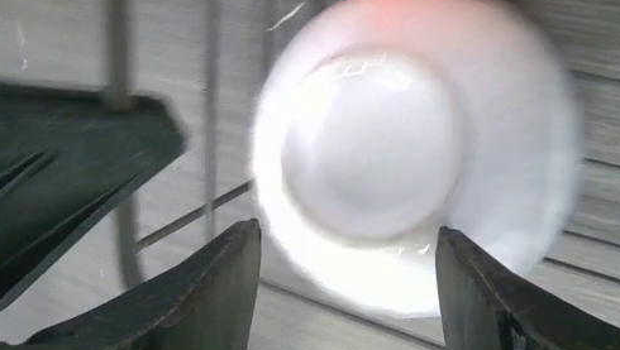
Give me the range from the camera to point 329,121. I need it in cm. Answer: 16.2cm
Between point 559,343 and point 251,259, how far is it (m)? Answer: 0.089m
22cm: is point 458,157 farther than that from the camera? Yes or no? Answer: no
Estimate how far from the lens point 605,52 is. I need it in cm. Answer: 19.7cm
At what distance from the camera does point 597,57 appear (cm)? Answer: 19.9cm
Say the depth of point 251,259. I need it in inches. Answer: 5.6in
